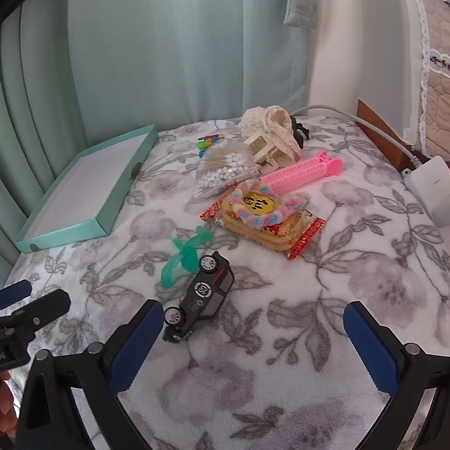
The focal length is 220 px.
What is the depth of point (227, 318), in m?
0.156
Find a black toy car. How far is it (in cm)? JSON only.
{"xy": [200, 296], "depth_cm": 14.2}
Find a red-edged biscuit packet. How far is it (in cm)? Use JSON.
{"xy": [266, 225], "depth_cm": 17.2}
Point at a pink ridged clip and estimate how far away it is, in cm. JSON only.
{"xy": [301, 170], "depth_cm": 23.3}
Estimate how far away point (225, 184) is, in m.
0.222
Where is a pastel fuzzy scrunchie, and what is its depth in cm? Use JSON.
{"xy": [266, 207], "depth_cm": 19.0}
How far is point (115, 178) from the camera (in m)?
0.321
